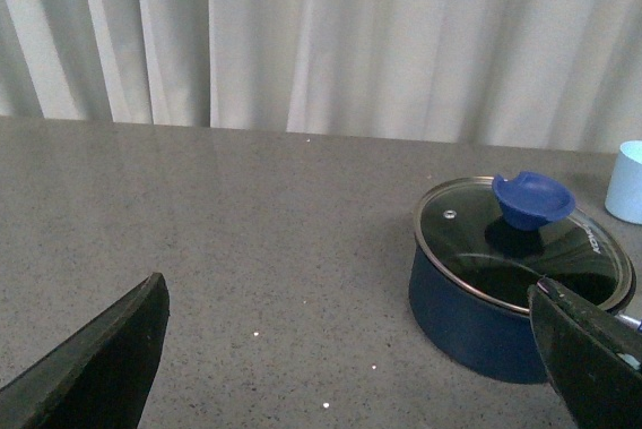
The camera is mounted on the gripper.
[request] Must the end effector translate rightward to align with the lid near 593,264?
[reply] Yes
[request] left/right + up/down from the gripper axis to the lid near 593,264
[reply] Right by 22.2 cm, down by 15.4 cm
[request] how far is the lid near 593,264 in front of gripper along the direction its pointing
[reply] 20.2 cm
